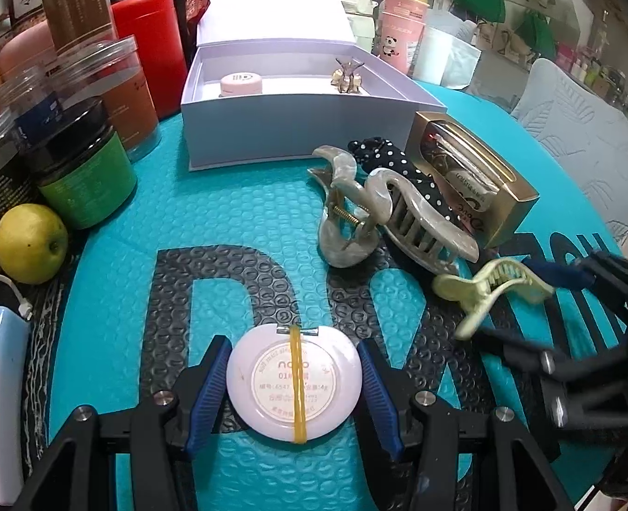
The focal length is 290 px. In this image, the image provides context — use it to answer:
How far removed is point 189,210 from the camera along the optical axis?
0.176 metres

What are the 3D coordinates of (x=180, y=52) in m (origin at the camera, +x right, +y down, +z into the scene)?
(-0.143, -0.231, 0.234)

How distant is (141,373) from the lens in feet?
0.355

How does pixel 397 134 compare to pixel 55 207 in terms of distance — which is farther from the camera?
pixel 397 134

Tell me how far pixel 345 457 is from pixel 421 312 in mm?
87

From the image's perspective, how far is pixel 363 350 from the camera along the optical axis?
0.111m

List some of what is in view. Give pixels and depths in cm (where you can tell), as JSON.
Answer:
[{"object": "green apple", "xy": [32, 242]}, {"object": "white round compact", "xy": [335, 380], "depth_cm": 10.4}, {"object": "open lilac box", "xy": [292, 131], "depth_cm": 20.1}, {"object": "teal mat", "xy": [208, 214], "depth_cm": 17.5}, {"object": "small gold clip", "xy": [348, 77], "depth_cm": 31.7}, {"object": "pink jar", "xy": [240, 83], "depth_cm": 26.7}]

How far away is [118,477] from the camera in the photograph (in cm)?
7.4

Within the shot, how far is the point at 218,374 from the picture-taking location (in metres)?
0.094

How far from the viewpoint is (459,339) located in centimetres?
13.9

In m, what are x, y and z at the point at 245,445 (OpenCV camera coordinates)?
(-0.027, 0.079, 0.097)

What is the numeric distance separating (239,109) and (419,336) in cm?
18.2

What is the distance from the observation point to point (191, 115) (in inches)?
6.55

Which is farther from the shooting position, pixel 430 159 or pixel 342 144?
pixel 342 144

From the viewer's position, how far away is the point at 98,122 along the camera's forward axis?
127 mm

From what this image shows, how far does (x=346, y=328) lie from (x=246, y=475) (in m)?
0.085

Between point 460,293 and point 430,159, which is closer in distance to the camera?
point 460,293

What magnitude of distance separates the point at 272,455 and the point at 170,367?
62 millimetres
